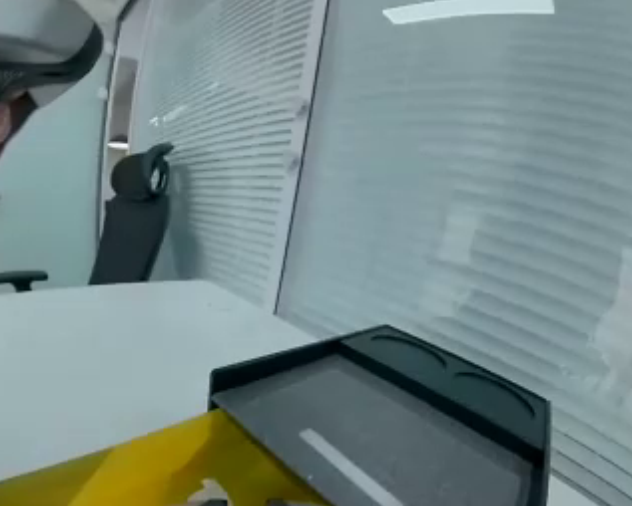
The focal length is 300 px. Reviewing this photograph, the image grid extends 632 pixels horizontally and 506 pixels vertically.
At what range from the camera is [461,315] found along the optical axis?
372mm

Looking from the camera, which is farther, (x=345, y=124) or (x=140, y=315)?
(x=345, y=124)

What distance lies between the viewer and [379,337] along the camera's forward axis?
317 mm

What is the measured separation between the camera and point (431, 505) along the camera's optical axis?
123 mm

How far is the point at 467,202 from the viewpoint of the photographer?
0.381m

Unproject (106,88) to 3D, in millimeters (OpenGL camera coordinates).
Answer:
(-1381, 1272, -1829)

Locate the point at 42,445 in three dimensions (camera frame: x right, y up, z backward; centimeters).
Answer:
(-21.6, -13.9, -14.4)

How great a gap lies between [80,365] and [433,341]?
1.471 ft

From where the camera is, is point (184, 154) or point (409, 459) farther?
point (184, 154)

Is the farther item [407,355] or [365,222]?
[365,222]

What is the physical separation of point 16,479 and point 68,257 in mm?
2375

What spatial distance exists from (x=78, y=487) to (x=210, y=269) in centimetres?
70.5

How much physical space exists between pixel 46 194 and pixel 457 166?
7.772 feet

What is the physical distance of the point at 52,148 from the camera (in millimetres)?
1645

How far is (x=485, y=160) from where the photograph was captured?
36.8 cm

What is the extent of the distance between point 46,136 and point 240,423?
96.40 inches

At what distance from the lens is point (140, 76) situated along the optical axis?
4.079 feet

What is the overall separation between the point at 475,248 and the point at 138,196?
0.845m

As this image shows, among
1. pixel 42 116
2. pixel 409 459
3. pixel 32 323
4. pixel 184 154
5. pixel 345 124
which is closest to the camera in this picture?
pixel 409 459

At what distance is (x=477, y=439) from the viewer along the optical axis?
18.7 cm

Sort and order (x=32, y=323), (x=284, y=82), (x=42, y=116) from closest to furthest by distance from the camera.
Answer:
(x=32, y=323) < (x=284, y=82) < (x=42, y=116)

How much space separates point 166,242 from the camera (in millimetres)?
977

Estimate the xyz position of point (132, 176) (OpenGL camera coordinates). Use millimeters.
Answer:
(-539, 263, -840)
